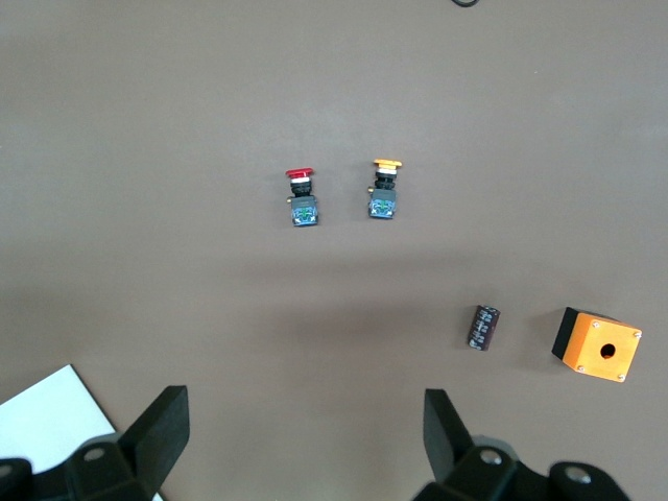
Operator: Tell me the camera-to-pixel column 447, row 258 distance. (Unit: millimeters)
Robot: 592
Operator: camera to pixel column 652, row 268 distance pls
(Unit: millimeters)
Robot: 590
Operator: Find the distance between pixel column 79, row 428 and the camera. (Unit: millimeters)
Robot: 578
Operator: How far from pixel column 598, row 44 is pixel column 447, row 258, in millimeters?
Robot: 355
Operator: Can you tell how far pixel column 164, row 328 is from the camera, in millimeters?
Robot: 612
